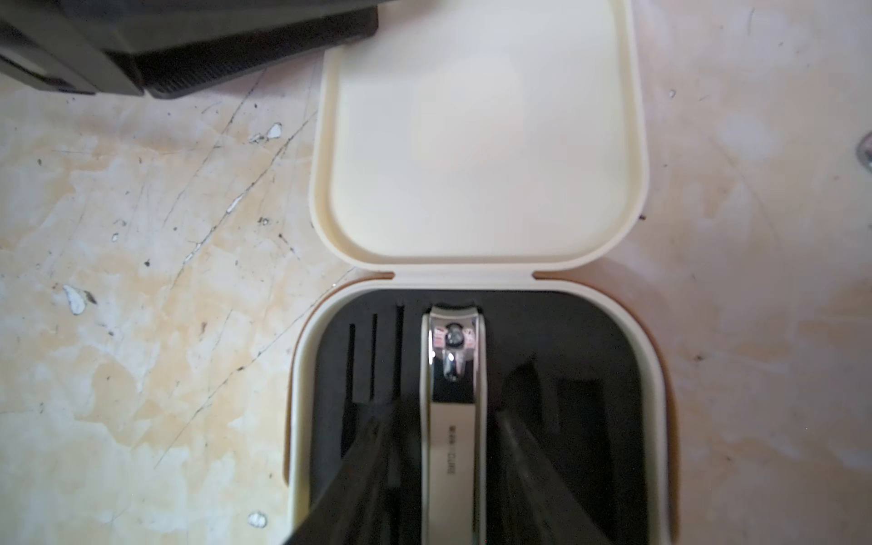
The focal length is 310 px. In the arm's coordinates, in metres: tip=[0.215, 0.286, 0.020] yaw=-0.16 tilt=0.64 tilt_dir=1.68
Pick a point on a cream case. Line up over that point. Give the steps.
Cream case: at (654, 402)
Where the gripper would land: (438, 443)
Offset right in the picture ~ 0.067 m
Offset up in the picture ~ 0.012 m
Picture right, in the arm's axes = (cos(yaw), sin(yaw)) = (cos(-0.16), sin(-0.16)) = (0.987, -0.159)
Picture up, in the arm's axes = (-sin(yaw), cos(yaw)) = (0.159, 0.987)
Move = offset right * picture right + offset up * picture up = 0.067 * (0.987, -0.159) + 0.012 * (0.159, 0.987) = (0.068, 0.001) m
Goal = tip + move = (0.215, 0.286) + (0.068, 0.001) = (0.283, 0.287) m
Length of the move = sqrt(0.068**2 + 0.001**2) = 0.068 m
Lined up to begin with (within 0.02 m)? 0.068 >= 0.02, so no
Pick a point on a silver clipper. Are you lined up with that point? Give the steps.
Silver clipper: at (454, 368)
Where the gripper would land: (438, 443)
Offset right in the picture ~ 0.006 m
Offset up in the picture ~ 0.022 m
Picture right, in the arm's axes = (cos(yaw), sin(yaw)) = (cos(-0.16), sin(-0.16)) = (0.987, -0.159)
Picture up, in the arm's axes = (-sin(yaw), cos(yaw)) = (0.159, 0.987)
Move = offset right * picture right + offset up * picture up = 0.006 * (0.987, -0.159) + 0.022 * (0.159, 0.987) = (0.009, 0.021) m
Goal = tip + move = (0.215, 0.286) + (0.009, 0.021) = (0.224, 0.307) m
Length of the move = sqrt(0.009**2 + 0.021**2) = 0.023 m
Lined up (within 0.02 m)? 0.023 >= 0.02, so no
